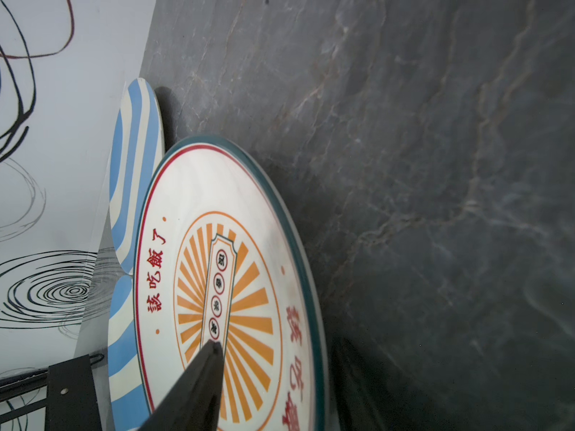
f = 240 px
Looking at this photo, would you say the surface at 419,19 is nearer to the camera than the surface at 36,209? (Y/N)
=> Y
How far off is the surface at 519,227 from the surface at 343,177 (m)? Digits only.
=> 0.054
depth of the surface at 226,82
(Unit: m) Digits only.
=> 0.159
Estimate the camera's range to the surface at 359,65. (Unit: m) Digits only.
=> 0.097
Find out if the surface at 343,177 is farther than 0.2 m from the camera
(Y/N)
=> N
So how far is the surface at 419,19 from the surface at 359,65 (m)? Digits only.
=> 0.022
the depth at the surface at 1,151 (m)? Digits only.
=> 0.310
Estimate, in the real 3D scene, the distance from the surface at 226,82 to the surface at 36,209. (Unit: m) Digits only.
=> 0.453
